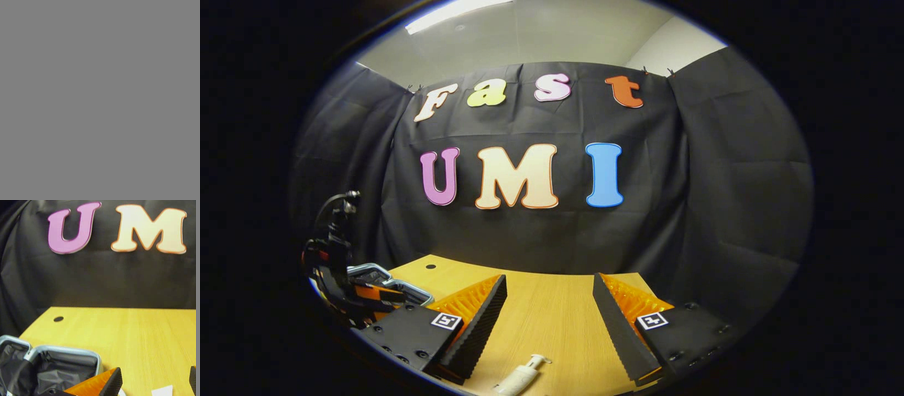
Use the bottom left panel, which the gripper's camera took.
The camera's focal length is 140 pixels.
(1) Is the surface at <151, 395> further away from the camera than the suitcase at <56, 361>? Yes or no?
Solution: no
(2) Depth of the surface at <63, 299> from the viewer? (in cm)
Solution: 77.7 cm
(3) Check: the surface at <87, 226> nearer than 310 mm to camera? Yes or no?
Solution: no
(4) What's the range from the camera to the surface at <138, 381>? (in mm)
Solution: 254 mm
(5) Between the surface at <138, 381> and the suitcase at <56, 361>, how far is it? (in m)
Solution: 0.236 m
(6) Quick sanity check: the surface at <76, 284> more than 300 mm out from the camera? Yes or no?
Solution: yes
